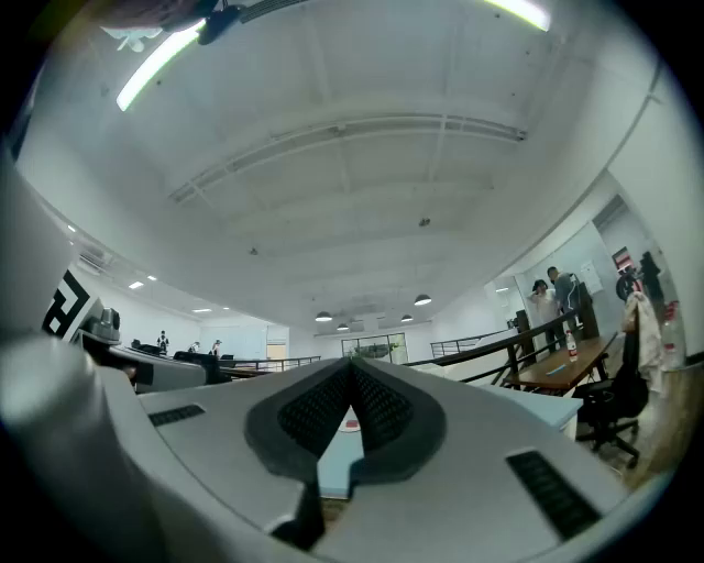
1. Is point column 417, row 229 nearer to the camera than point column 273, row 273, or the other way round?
point column 417, row 229
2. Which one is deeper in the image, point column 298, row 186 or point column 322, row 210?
point column 322, row 210
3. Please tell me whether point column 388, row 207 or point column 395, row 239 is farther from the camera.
point column 395, row 239
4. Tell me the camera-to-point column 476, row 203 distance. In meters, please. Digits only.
2.94
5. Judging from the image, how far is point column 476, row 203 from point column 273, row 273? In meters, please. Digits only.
5.28
